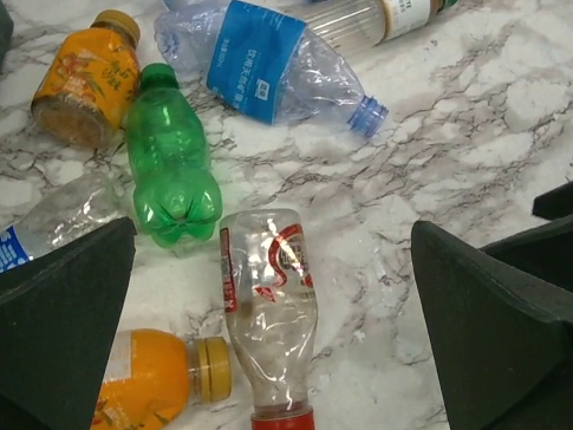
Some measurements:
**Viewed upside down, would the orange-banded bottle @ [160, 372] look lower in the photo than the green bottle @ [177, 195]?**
No

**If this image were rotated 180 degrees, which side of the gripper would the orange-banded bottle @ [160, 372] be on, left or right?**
Right

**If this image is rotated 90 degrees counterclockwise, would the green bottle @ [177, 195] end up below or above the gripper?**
Below

